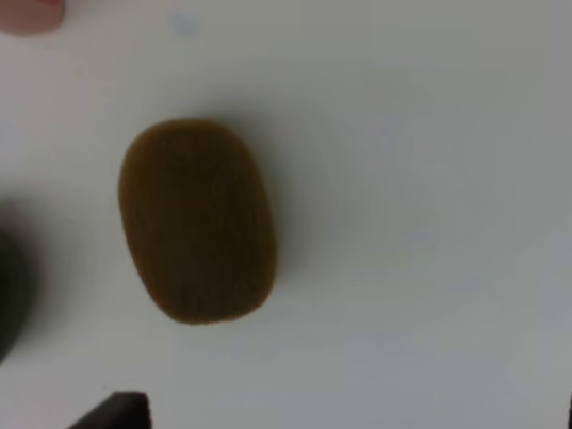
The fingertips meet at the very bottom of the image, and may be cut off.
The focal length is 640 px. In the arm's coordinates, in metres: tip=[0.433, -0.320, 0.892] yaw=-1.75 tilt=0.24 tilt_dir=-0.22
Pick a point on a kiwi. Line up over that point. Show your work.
Kiwi: pixel (193, 194)
Where the gripper would land: (344, 271)
Offset right in the image ≈ -0.059 m
Offset up in the image ≈ 0.036 m
Image right, in the arm's axes = (cos(yaw), sin(yaw)) = (cos(-1.75), sin(-1.75)) = (-0.178, -0.984)
Image up, in the arm's axes = (-sin(yaw), cos(yaw)) = (0.984, -0.178)
Move = offset right * image right + offset up * image up = -0.059 * (-0.178, -0.984) + 0.036 * (0.984, -0.178) = (0.046, 0.052) m
New position = tip + move = (0.433, -0.320) + (0.046, 0.052) = (0.479, -0.268) m
Length of the move = sqrt(0.046^2 + 0.052^2) = 0.069 m
Lined up to begin with (within 0.02 m)? 0.069 >= 0.02, so no
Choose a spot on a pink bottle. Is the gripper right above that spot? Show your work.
Pink bottle: pixel (32, 20)
Where the gripper would land: (344, 271)
Offset right in the image ≈ -0.120 m
Offset up in the image ≈ 0.102 m
Image right, in the arm's axes = (cos(yaw), sin(yaw)) = (cos(-1.75), sin(-1.75)) = (-0.178, -0.984)
Image up, in the arm's axes = (-sin(yaw), cos(yaw)) = (0.984, -0.178)
Move = offset right * image right + offset up * image up = -0.120 * (-0.178, -0.984) + 0.102 * (0.984, -0.178) = (0.122, 0.100) m
New position = tip + move = (0.433, -0.320) + (0.122, 0.100) = (0.555, -0.220) m
Length of the move = sqrt(0.122^2 + 0.100^2) = 0.158 m
Lined up (within 0.02 m)? 0.158 >= 0.02, so no
